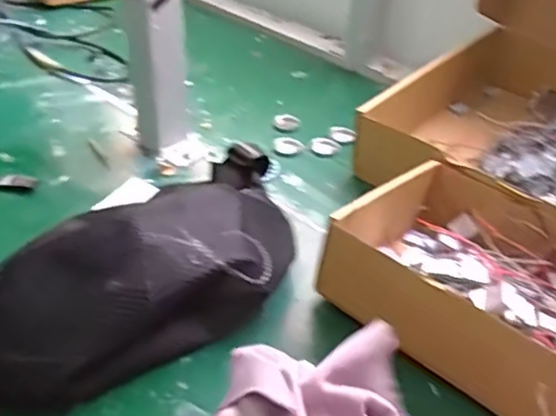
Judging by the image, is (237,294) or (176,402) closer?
(176,402)

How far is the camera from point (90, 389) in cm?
40.2

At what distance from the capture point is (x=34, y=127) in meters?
0.71

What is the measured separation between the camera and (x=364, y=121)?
2.034 feet

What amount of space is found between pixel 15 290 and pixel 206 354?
136mm

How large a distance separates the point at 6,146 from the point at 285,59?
0.40m

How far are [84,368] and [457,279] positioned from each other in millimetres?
281

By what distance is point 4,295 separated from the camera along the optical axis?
398 mm

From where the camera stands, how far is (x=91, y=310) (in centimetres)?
39.9

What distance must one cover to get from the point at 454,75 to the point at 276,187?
0.892 ft

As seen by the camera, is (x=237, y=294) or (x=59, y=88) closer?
(x=237, y=294)

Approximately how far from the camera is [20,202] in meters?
0.61

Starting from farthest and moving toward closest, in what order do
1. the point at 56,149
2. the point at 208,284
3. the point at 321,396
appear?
the point at 56,149 → the point at 208,284 → the point at 321,396

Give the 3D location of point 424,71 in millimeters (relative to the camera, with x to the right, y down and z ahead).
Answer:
(163, -151, 670)

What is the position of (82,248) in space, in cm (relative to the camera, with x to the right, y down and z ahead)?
(-12.8, 2.7, 40.6)

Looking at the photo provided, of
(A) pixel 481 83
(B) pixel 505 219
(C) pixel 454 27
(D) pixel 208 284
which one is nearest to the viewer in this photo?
(D) pixel 208 284

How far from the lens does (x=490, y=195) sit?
0.54 metres

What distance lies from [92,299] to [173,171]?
0.805 feet

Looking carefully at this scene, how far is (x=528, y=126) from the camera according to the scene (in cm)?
64.5

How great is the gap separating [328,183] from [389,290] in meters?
0.24

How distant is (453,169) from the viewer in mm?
552

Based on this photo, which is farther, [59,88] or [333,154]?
[59,88]

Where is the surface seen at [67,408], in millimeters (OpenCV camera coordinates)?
(-134, 128, 396)
